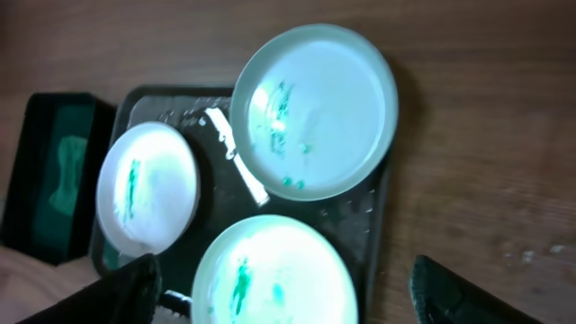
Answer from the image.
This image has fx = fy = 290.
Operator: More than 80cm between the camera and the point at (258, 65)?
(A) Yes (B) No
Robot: B
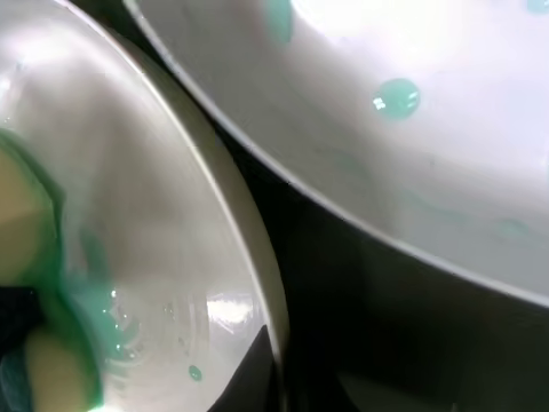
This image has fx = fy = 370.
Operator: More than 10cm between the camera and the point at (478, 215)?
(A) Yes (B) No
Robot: B
